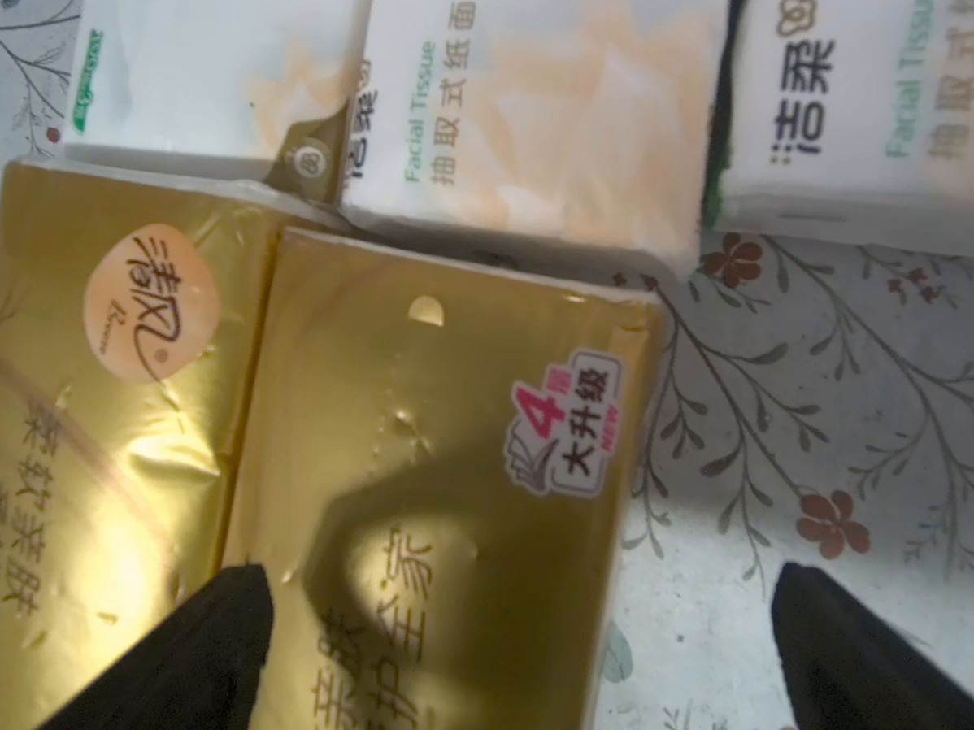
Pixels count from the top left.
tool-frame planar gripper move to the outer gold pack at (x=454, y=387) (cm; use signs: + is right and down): [-1.3, -2.6]
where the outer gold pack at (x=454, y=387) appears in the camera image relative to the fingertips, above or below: above
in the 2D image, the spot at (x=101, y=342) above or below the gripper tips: above
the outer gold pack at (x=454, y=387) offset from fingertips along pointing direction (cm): 2.3
